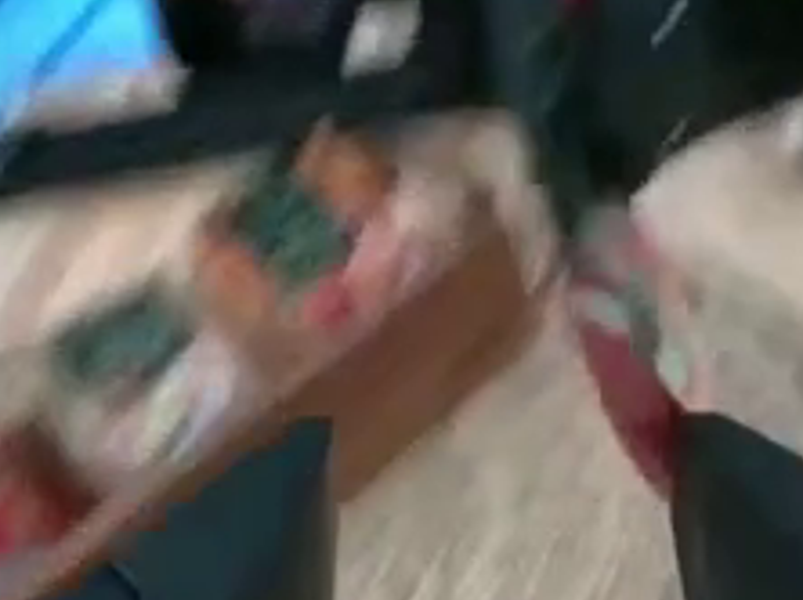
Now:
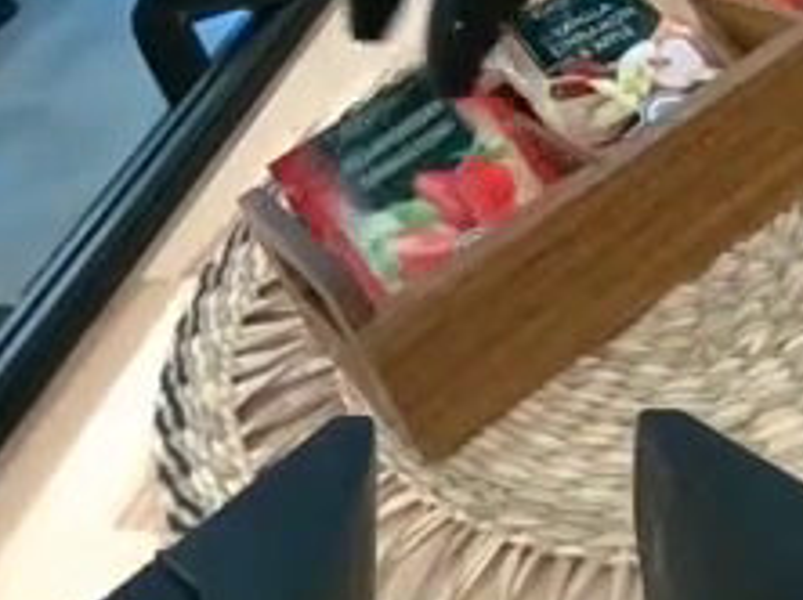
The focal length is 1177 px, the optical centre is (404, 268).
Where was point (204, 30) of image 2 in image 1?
out of view
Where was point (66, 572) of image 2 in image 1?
out of view
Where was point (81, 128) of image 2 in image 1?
out of view
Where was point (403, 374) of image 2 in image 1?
out of view
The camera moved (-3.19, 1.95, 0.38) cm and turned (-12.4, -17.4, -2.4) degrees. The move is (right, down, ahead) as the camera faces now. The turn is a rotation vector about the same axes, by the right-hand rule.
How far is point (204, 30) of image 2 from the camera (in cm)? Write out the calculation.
In image 1: out of view, so can't triangulate
Depth ≈ 61.4 cm
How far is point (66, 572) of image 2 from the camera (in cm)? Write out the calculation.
In image 1: out of view, so can't triangulate
Depth ≈ 35.5 cm
